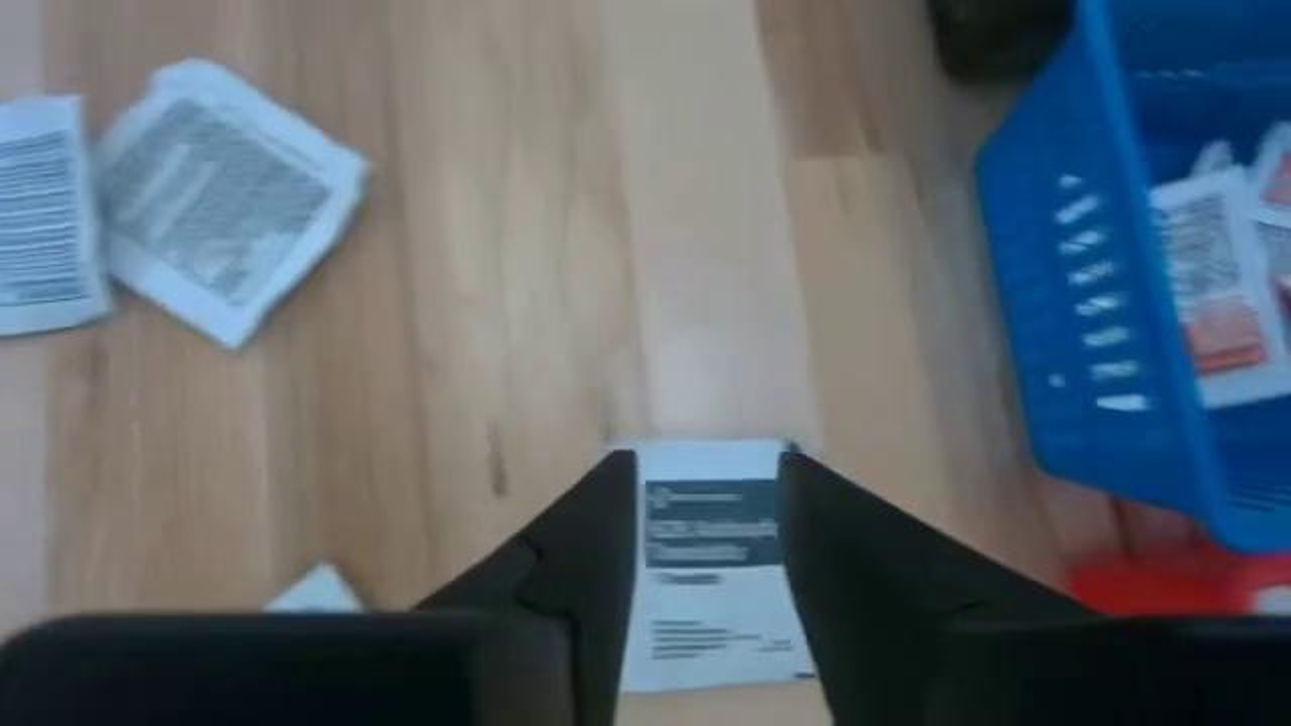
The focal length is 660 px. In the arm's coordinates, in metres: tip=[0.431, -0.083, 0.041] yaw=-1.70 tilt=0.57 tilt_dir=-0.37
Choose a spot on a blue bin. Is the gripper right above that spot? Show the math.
Blue bin: at (1162, 81)
Going straight down, the gripper lands at: (659, 482)
Error right in the image ≈ 0.120 m
Error up in the image ≈ 0.096 m
Image right, in the arm's axes = (cos(yaw), sin(yaw)) = (cos(-1.70), sin(-1.70)) = (-0.129, -0.992)
Image up, in the arm's axes = (-sin(yaw), cos(yaw)) = (0.992, -0.129)
Move = error right * image right + error up * image up = 0.120 * (-0.129, -0.992) + 0.096 * (0.992, -0.129) = (0.080, -0.131) m
Target = tip + move = (0.431, -0.083) + (0.080, -0.131) = (0.511, -0.214) m
Length of the move = sqrt(0.080^2 + (-0.131)^2) = 0.153 m
Lined up (within 0.02 m)? 0.153 >= 0.02, so no
